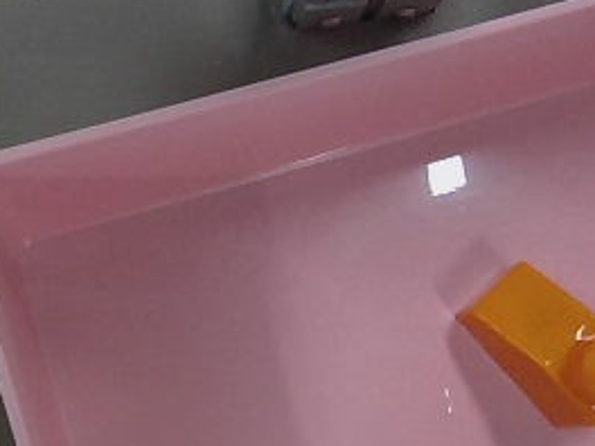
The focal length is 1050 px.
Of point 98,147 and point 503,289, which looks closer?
point 98,147

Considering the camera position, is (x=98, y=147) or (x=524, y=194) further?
(x=524, y=194)

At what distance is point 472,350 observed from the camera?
0.432 m

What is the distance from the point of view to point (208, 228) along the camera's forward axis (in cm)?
42.2

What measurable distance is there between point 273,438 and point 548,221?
14.9cm

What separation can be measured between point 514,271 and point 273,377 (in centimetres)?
10.8

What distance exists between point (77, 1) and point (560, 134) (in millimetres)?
211

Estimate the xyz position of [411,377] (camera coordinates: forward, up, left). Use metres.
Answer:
(0.425, -0.063, -0.046)

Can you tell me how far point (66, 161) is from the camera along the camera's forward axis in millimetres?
336

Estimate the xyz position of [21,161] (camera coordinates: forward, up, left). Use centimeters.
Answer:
(32.4, 1.9, 8.5)

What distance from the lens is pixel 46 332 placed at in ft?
1.326

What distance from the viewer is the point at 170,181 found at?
395 millimetres

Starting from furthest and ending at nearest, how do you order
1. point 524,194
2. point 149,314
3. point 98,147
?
point 524,194 > point 149,314 > point 98,147

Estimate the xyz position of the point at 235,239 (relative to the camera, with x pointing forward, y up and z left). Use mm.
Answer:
(424, -7, 25)

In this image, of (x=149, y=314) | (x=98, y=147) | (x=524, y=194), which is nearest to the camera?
(x=98, y=147)

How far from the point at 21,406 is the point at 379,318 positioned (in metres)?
0.165

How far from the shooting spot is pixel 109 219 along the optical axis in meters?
0.415

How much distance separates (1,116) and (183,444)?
0.497ft

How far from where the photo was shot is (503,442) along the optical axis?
0.426m

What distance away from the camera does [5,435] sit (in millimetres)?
396

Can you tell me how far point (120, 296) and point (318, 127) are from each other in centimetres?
10.3

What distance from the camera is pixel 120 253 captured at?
16.31 inches
